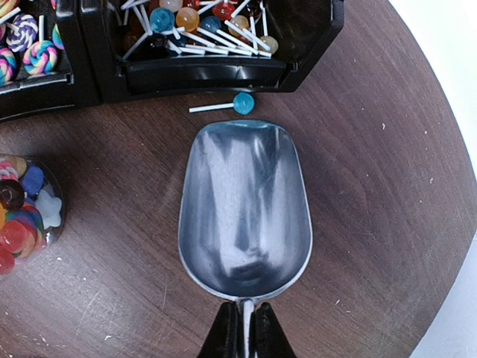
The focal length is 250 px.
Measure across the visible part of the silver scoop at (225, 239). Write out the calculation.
Physical size ≈ 5.8 cm
Endpoints: (178, 239), (311, 239)
Apparent size = 311 - 178 = 133 px
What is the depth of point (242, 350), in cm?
7.1
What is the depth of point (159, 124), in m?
0.152
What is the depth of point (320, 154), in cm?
19.1
